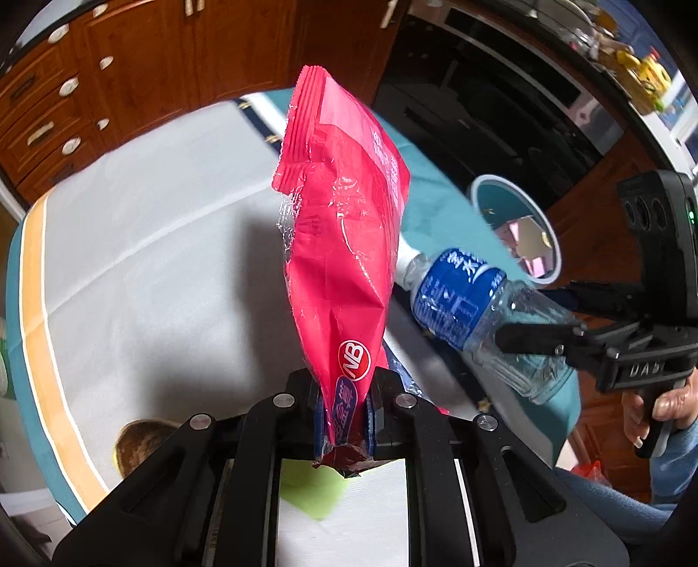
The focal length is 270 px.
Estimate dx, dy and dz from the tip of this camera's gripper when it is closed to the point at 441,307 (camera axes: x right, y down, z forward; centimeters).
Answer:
(6.8, -1.9, 4.4)

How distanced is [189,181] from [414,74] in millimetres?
661

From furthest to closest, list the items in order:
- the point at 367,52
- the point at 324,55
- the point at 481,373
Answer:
the point at 324,55 > the point at 367,52 > the point at 481,373

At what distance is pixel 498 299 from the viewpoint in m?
0.149

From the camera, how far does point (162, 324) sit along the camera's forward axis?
0.172 meters

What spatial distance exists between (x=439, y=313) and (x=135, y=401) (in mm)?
234

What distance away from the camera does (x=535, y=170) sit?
1.501ft

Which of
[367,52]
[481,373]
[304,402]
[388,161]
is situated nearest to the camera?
[304,402]

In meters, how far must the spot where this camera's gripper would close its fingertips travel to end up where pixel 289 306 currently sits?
0.082

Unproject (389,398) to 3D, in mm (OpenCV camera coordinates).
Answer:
(16, 37, 81)

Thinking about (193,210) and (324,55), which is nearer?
(193,210)

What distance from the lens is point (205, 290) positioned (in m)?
0.190

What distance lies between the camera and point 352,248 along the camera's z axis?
84mm

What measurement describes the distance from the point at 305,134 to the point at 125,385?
8.24 inches

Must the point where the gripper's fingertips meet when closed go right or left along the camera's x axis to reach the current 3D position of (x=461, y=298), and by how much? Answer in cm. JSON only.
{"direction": "right", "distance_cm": 7.9}

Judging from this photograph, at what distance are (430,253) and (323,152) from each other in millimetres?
185

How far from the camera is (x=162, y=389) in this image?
153 mm

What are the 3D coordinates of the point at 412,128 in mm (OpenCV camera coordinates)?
(207, -455, 676)

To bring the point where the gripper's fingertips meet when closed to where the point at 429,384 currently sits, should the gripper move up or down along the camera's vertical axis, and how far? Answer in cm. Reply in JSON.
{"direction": "down", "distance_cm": 4.6}

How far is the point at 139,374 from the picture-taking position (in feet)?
0.498

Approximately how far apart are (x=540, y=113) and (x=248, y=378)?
67.9cm

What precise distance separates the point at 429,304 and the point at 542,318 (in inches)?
3.15

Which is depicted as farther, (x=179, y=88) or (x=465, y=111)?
(x=179, y=88)

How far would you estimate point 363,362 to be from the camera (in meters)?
0.082

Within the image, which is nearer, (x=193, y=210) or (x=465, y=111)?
(x=193, y=210)

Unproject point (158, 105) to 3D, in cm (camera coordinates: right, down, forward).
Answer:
(-66.4, -64.4, 63.9)

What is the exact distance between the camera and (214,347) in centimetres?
17.5
